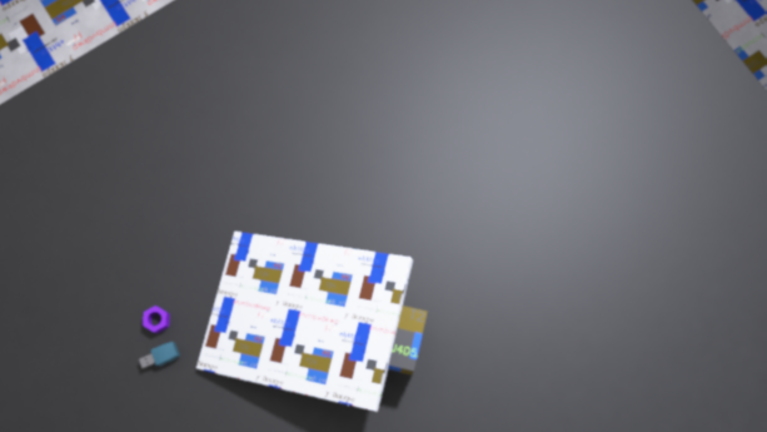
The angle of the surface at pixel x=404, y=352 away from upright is 90°.
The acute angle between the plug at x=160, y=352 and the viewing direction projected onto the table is 69°.
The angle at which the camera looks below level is 74°.
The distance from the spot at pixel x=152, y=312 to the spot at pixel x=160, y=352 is 35 mm.
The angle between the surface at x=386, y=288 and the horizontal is 18°.
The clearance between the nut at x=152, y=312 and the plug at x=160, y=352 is 13 mm.
